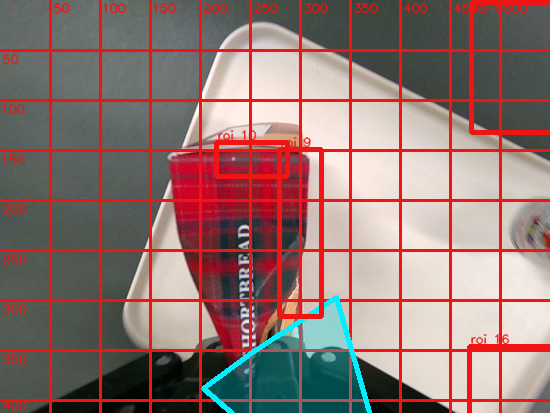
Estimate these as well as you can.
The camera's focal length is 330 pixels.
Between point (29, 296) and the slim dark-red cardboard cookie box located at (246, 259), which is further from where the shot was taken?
point (29, 296)
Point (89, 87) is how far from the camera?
around 9.1 inches
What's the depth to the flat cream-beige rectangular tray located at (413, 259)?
around 10.9 inches
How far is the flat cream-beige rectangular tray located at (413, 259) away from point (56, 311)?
around 11.6 inches
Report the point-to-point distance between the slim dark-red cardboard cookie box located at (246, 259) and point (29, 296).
around 9.9 inches
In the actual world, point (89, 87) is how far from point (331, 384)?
around 9.5 inches
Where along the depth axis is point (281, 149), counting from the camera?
around 3.8 inches
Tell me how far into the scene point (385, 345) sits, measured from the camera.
around 11.4 inches
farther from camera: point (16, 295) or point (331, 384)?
point (16, 295)
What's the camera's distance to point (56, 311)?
around 10.5 inches
